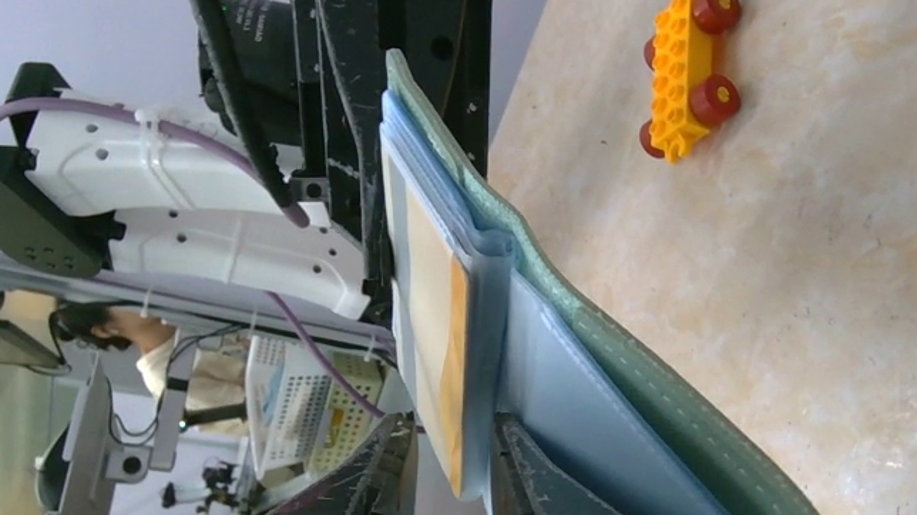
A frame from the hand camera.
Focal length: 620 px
(1) how far the yellow toy from gripper fingers
Answer in inches. A rough figure will do.
Solution: 12 inches
(2) fingers to the green cover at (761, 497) how far
Answer in inches. A rough figure will do.
Solution: 3 inches
